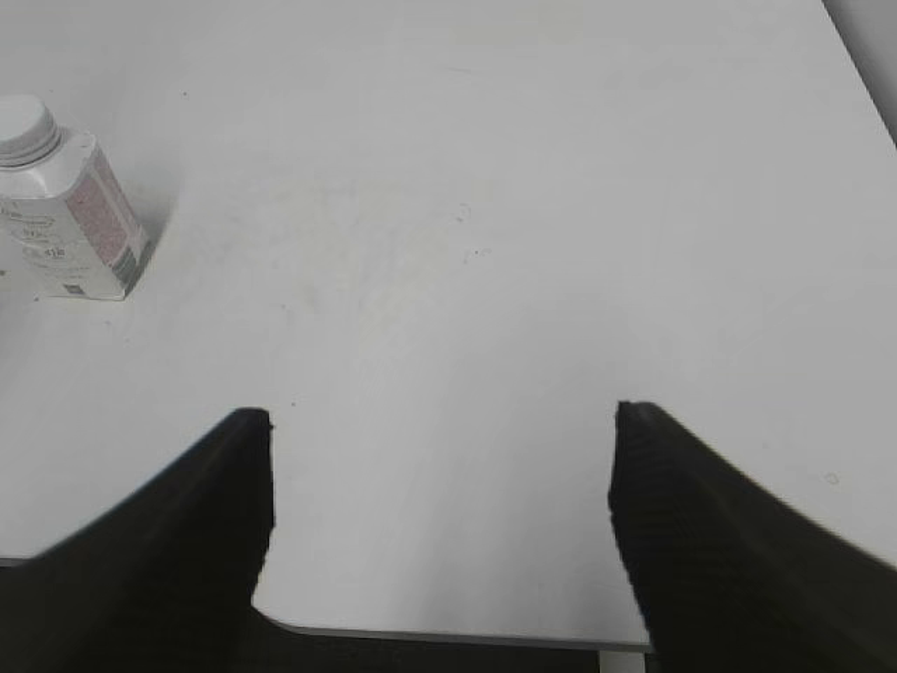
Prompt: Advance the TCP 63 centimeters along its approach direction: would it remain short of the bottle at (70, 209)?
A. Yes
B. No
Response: B. No

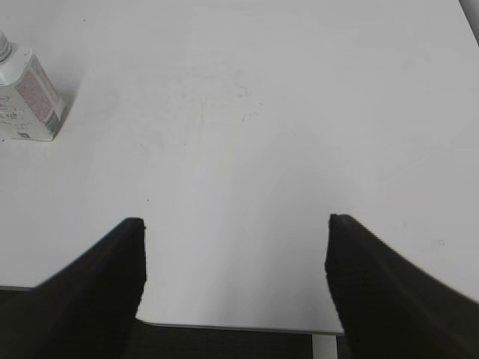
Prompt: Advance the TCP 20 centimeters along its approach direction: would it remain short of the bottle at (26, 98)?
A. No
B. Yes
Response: B. Yes

